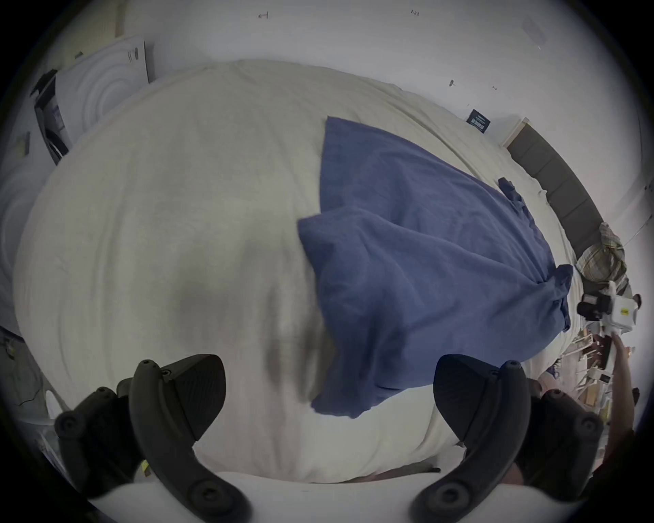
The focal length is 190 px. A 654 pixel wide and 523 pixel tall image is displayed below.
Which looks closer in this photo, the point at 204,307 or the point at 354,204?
the point at 204,307

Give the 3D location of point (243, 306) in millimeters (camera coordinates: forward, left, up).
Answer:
(129, 60, -32)

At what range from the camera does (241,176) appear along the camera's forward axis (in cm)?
17.4

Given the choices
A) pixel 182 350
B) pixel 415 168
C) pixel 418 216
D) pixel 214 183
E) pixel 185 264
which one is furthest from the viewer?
pixel 415 168

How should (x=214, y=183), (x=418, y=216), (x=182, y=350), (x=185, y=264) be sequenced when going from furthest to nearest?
(x=418, y=216)
(x=214, y=183)
(x=185, y=264)
(x=182, y=350)

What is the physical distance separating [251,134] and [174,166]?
0.107 metres

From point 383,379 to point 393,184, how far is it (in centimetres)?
20.2

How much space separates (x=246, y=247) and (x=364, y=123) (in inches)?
11.64

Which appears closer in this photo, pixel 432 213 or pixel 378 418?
pixel 378 418

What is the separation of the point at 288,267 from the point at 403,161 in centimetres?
22.0

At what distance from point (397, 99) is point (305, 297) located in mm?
665

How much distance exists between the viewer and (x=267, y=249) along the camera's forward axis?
0.150 m

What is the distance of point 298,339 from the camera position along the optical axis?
12.8cm

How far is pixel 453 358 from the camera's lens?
0.228 feet

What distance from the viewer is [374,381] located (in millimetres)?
123

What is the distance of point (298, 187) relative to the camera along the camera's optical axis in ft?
0.599

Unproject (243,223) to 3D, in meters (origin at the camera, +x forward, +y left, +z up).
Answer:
(0.154, 0.071, 0.033)

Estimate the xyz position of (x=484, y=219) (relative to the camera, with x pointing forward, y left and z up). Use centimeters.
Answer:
(22.4, -23.4, 6.3)

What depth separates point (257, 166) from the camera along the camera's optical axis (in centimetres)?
18.3

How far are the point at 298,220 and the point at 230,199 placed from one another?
6.9 centimetres

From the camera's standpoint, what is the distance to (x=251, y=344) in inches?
4.72

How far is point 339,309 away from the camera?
0.441 ft
